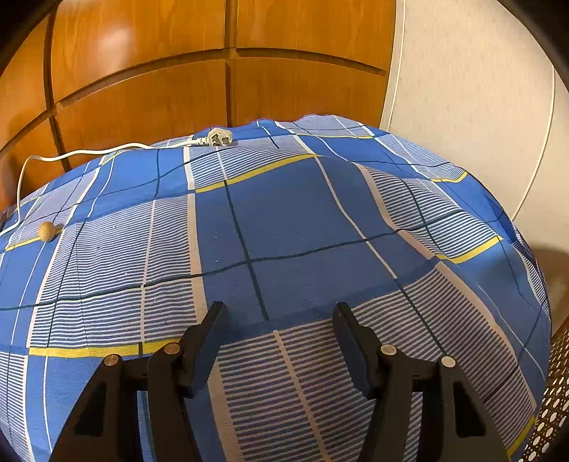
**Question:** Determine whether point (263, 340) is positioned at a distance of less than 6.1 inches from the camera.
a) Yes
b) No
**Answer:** a

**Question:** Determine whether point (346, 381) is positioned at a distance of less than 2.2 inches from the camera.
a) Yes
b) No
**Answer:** b

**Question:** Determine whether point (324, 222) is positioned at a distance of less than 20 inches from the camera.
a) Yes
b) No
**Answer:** a

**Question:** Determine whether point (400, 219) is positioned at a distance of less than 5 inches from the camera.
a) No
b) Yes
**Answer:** a

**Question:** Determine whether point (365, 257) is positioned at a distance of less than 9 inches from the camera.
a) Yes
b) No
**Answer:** a

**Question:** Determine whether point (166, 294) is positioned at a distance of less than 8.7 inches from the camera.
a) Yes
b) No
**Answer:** a

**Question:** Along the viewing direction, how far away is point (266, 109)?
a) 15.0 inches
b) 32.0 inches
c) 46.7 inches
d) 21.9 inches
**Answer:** a

